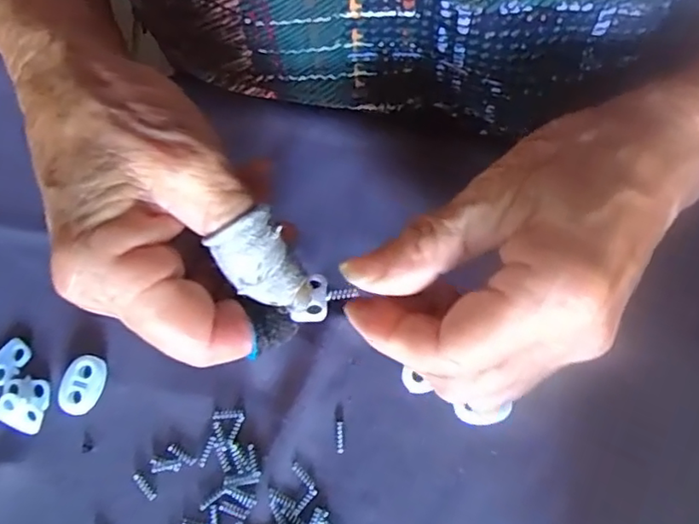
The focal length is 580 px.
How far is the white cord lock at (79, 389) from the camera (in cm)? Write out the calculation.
Edges: (95, 355), (69, 415)
Physical span ≈ 2.6 cm
Span in pixels = √((95 − 69)² + (415 − 355)²) = 65 px
Depth = focal length × physical span / span in pixels = 580 × 2.6 / 65 = 23.2 cm
